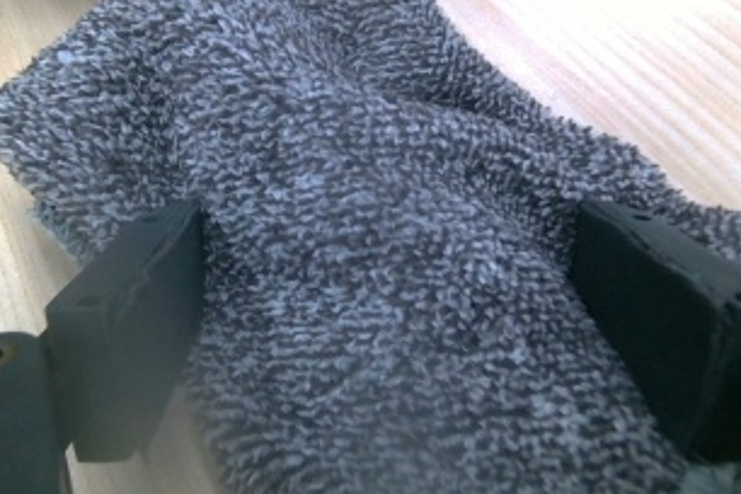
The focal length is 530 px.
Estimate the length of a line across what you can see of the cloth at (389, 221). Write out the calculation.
True size ≈ 8.8 cm
Edge pixels: (218, 456), (499, 71)
Apparent size = √((499 - 218)² + (456 - 71)²) = 477 px
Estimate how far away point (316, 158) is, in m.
0.09
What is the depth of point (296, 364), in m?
0.08
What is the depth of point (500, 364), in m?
0.08
